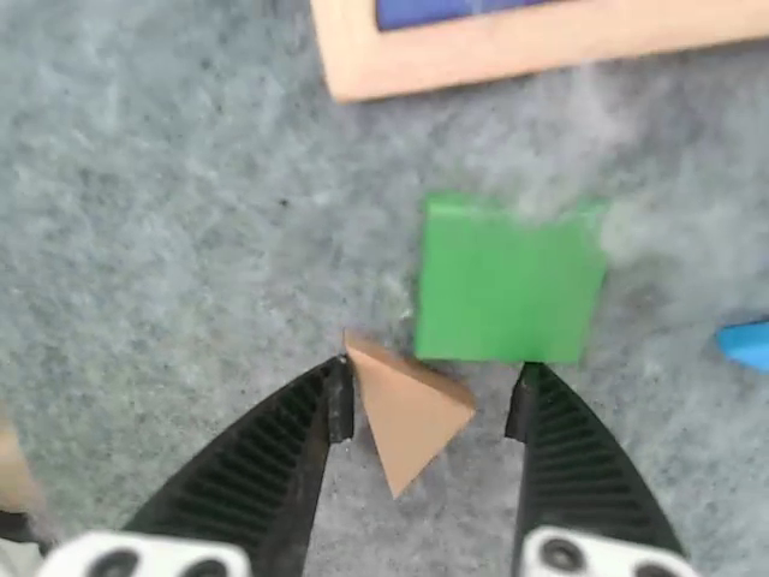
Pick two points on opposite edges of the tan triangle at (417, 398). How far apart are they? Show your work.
Actual span ≈ 2.3 cm
Edge pixels: (367, 415), (462, 385)
Apparent span = √((462 - 367)² + (415 - 385)²) = 100 px
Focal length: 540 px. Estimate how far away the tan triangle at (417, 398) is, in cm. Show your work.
Depth = focal length × actual span / apparent span = 540 × 2.3 / 100 = 12.4 cm
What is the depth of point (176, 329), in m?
0.122
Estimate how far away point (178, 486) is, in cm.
8.5
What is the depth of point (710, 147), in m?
0.103
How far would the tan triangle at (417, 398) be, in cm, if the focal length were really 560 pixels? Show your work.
Depth = focal length × actual span / apparent span = 560 × 2.3 / 100 = 12.9 cm
